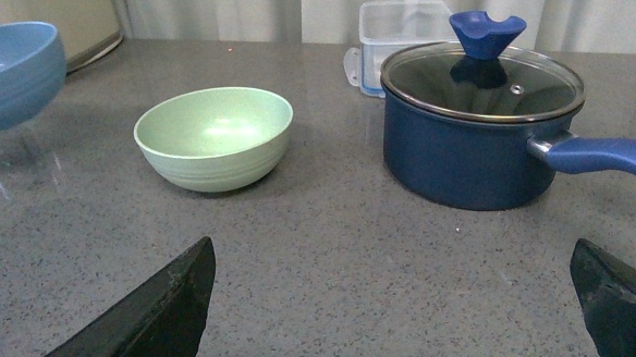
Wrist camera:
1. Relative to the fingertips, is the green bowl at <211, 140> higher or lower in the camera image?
Higher.
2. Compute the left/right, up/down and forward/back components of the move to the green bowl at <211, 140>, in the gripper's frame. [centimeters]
Left by 14.6 centimeters, down by 13.7 centimeters, forward by 30.4 centimeters.
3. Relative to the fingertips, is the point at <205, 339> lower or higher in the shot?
Lower.
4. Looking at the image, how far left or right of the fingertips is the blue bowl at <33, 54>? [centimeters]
Left by 26.2 centimeters.
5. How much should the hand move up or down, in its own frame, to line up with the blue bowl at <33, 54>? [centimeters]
Down by 3.5 centimeters.
